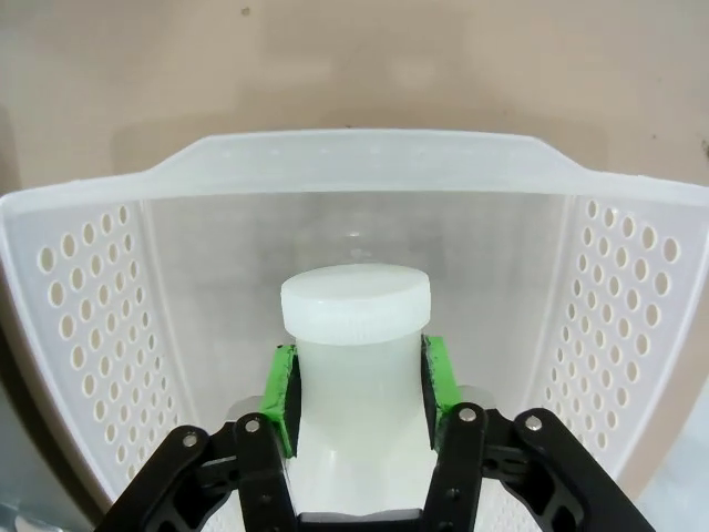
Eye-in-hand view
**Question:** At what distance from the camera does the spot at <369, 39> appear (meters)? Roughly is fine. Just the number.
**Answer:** 0.13

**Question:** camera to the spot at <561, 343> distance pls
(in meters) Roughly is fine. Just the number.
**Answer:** 0.18

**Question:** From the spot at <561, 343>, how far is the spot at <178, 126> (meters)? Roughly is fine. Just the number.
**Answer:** 0.20

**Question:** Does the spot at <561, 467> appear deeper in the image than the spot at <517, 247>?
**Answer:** no

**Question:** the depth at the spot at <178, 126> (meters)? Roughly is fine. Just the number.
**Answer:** 0.14

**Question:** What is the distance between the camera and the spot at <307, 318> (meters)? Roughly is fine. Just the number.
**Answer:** 0.13

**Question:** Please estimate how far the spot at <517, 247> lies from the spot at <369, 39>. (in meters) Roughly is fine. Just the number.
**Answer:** 0.11

